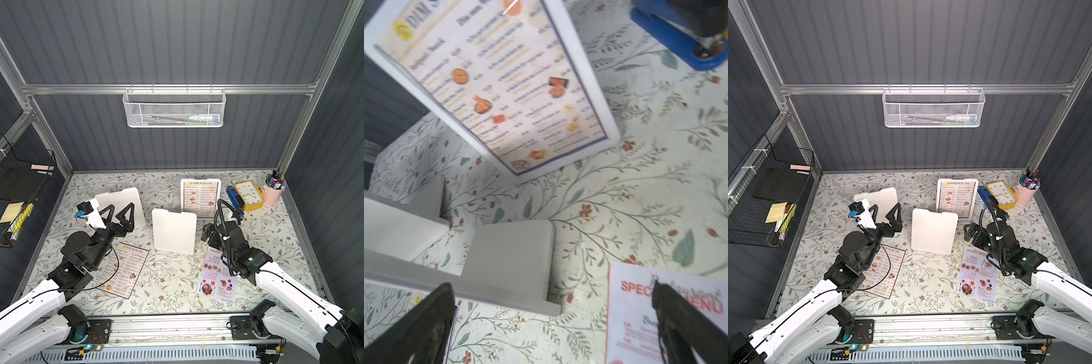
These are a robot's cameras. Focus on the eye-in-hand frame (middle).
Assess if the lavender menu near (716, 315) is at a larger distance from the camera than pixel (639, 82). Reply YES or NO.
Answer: NO
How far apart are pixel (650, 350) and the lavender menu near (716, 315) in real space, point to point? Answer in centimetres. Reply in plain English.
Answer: Measured point to point, pixel (650, 350) and the lavender menu near (716, 315) are 6.3 cm apart.
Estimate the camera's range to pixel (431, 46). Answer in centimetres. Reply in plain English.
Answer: From where the picture was taken, pixel (431, 46) is about 19.3 cm away.
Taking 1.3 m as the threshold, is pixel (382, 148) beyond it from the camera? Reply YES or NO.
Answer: NO
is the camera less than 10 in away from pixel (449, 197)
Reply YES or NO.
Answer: NO
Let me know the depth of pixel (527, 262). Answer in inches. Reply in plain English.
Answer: The range from the camera to pixel (527, 262) is 10.5 in.
